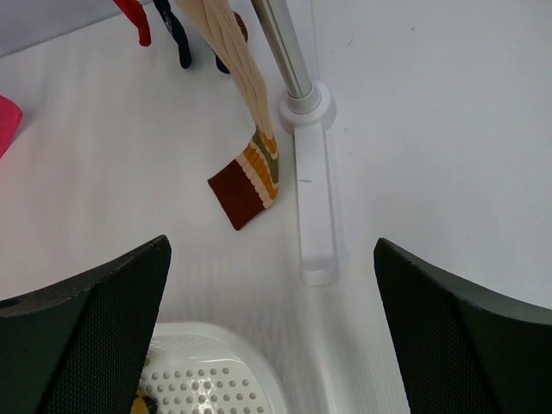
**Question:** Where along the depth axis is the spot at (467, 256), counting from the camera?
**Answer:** About 28.3 centimeters.

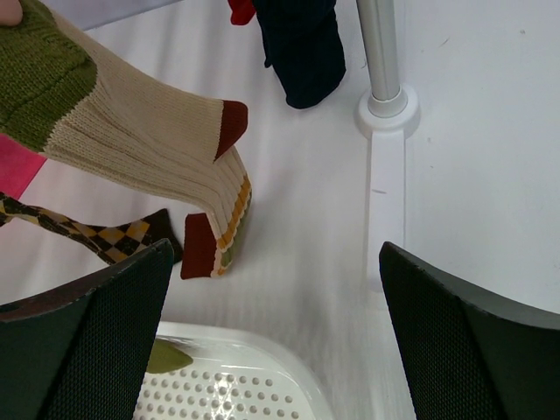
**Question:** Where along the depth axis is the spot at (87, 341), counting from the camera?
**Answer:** About 8.6 centimeters.

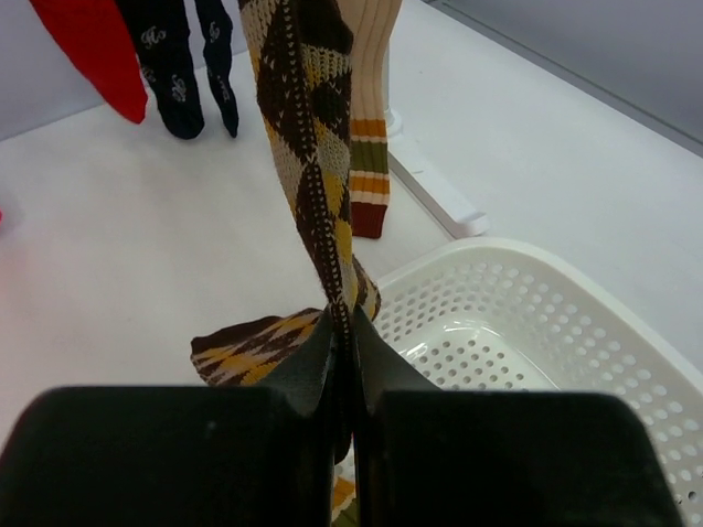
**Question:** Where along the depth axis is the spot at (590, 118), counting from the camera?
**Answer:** About 52.5 centimeters.

